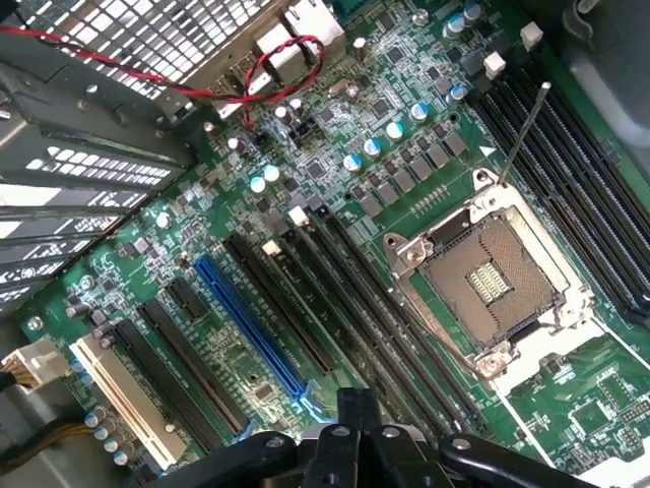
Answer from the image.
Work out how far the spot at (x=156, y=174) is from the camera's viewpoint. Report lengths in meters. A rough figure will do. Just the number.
0.20
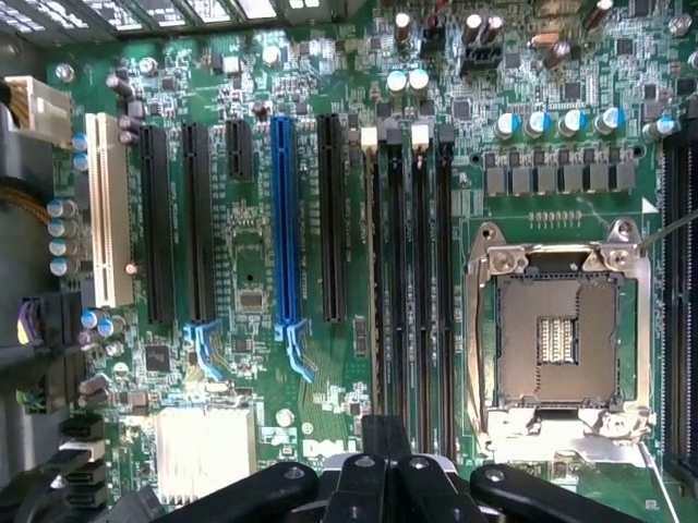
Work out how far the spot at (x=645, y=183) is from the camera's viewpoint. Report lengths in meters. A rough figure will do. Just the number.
0.18
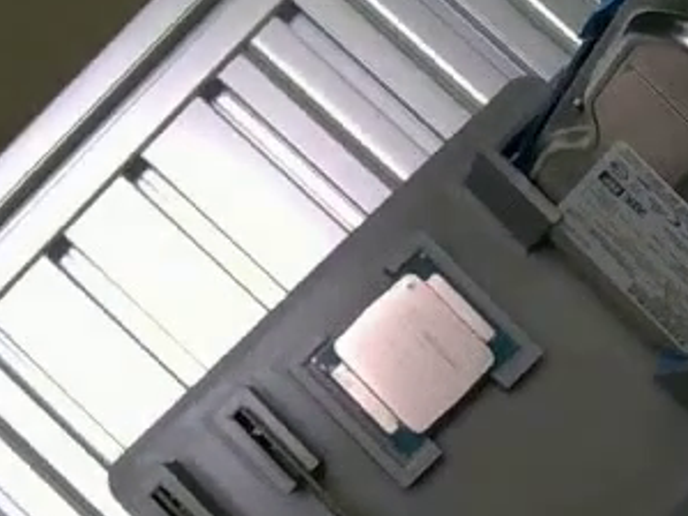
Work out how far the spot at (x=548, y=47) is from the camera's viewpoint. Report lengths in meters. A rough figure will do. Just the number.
0.34
